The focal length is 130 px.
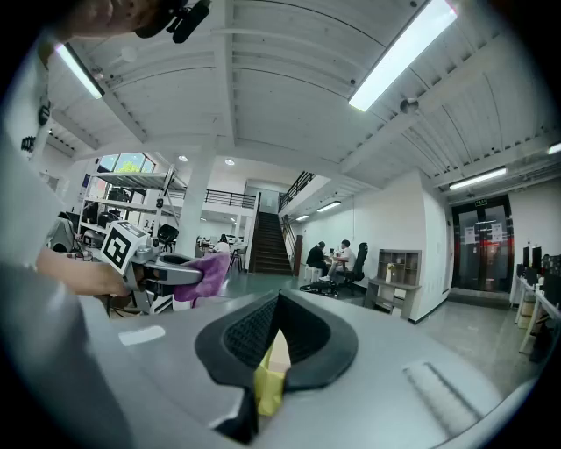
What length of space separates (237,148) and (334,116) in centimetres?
152.8

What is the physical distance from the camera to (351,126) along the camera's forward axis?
1429 millimetres

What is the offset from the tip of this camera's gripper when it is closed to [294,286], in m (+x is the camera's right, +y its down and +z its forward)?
(0.317, 1.322, 2.691)

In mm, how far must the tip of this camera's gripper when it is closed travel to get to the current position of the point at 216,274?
142

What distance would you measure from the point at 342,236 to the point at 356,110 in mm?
3293

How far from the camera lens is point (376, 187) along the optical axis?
2.503 m

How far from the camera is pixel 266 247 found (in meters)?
4.622

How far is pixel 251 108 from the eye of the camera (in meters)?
1.357

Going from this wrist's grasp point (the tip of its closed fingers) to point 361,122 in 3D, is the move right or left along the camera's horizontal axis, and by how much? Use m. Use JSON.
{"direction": "right", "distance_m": 1.062}

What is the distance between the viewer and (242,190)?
6.917m

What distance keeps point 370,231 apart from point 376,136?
6.961 feet

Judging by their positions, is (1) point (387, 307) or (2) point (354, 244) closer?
(1) point (387, 307)

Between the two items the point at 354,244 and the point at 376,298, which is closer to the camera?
the point at 376,298

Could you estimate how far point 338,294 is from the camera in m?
2.428

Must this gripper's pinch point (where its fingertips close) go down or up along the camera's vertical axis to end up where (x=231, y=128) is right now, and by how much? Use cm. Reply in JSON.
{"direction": "up", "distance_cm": 136.9}

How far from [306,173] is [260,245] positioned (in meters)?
2.997

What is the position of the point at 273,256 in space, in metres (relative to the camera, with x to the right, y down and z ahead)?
(-0.241, 1.061, 4.365)

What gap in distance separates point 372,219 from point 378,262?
3.341ft

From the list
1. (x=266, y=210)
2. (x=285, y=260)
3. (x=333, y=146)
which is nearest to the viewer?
(x=333, y=146)

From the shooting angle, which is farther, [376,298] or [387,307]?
[376,298]

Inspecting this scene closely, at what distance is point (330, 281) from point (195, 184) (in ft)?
9.899

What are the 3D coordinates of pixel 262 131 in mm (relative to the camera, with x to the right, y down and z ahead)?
(-285, -1431, 1780)

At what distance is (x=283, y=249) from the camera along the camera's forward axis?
186.10 inches

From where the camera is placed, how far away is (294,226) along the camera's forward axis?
587.6 cm

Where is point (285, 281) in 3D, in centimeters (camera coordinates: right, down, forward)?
(10.5, 139.1, 313.0)

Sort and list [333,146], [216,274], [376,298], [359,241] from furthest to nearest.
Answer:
[359,241], [376,298], [333,146], [216,274]

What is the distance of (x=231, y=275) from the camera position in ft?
9.668
